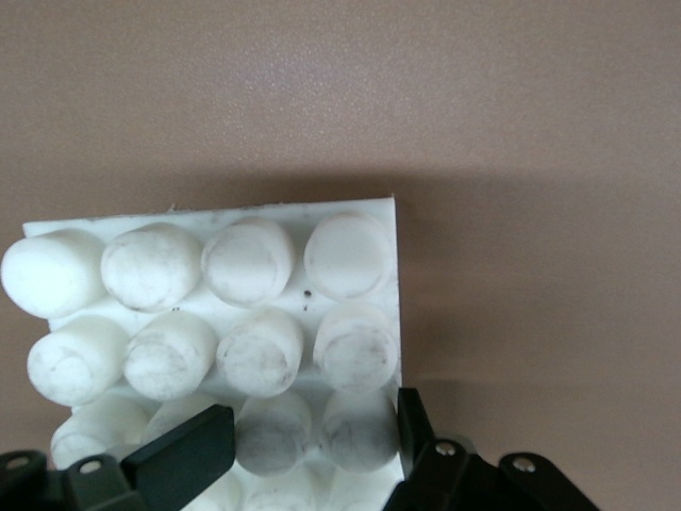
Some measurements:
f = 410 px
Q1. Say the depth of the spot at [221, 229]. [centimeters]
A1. 12.3 cm

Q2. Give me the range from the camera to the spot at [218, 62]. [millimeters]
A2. 135 mm

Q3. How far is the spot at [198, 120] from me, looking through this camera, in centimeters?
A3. 13.9 cm

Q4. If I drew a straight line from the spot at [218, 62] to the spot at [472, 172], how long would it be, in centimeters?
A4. 9.3 cm

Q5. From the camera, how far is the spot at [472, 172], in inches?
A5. 5.6 in

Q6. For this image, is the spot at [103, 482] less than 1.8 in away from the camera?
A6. no

